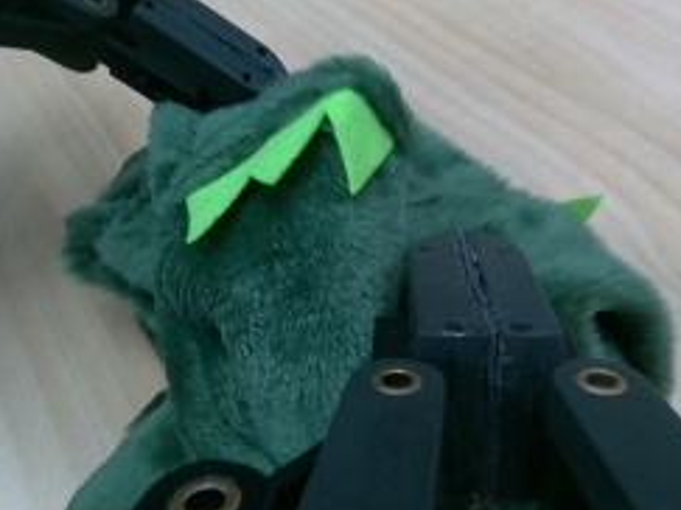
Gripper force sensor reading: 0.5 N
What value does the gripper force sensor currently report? The gripper force sensor reports 0.5 N.
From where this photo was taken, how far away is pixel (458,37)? 255 mm from the camera.
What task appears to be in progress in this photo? Handling a green plush item
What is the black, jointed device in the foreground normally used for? Gripping and holding objects
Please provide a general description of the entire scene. A dark green, fuzzy plush item with bright green pointed trim lies on a light surface with a wood-grain pattern. Black mechanical parts with brass-coloured rings extend into the foreground, and another black mechanical part reaches in from the upper left.
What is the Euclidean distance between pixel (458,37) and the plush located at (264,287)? Best guess: 183 mm.
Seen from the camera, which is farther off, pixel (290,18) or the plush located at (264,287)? That's pixel (290,18).
